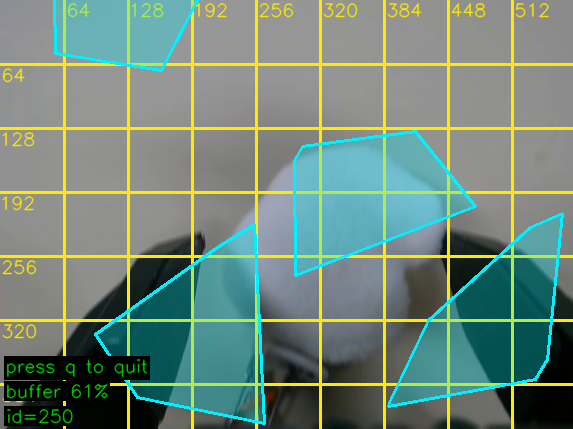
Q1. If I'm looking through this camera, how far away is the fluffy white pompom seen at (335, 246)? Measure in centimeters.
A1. 9.5

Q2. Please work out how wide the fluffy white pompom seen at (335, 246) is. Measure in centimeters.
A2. 4.6

